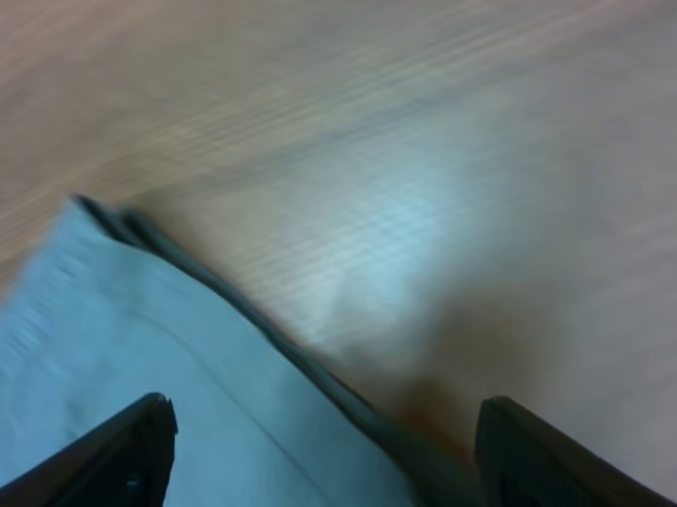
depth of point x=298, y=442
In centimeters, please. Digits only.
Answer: 19.9
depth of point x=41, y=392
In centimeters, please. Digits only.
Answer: 22.8
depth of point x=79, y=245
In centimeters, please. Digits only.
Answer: 22.8
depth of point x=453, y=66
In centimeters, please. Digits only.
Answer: 19.5
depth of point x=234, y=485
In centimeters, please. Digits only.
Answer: 20.3
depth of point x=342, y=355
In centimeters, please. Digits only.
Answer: 19.7
